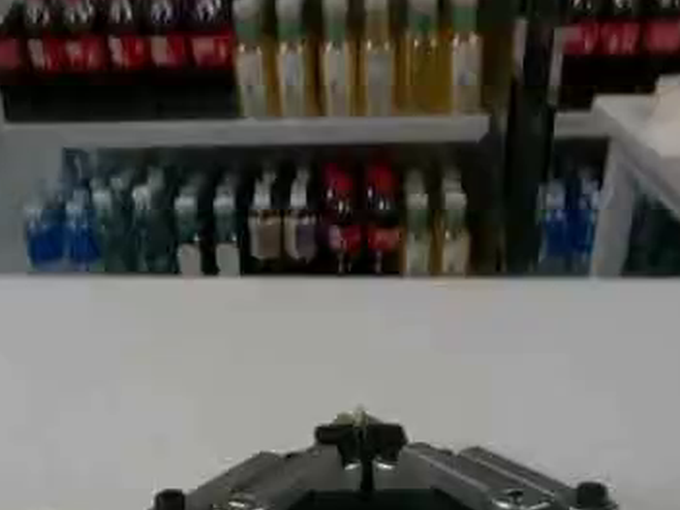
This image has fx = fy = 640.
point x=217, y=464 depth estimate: 28.9 centimetres
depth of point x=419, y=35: 107.6 centimetres
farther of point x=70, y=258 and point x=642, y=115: Point x=70, y=258
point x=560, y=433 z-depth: 29.9 centimetres
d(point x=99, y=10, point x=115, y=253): 42.7 centimetres
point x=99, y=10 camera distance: 108.9 centimetres
